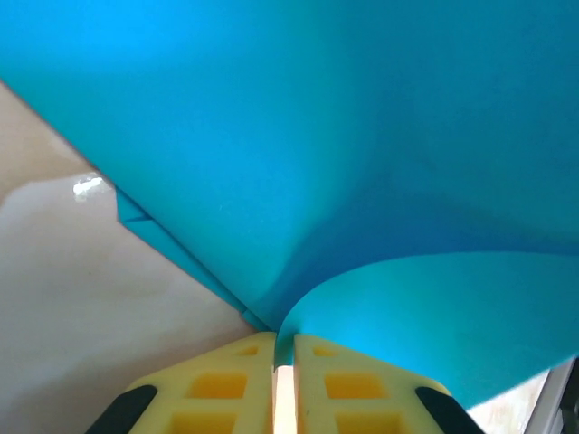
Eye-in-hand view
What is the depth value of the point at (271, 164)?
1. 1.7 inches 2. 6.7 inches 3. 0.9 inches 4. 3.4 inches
4
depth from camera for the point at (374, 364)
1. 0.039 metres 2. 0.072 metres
2
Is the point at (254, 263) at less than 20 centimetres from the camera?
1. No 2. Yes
2
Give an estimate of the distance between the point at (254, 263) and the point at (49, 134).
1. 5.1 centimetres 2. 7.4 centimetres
1
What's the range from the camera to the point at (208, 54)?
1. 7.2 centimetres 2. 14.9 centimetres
1
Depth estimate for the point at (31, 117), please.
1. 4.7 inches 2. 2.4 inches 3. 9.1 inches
2
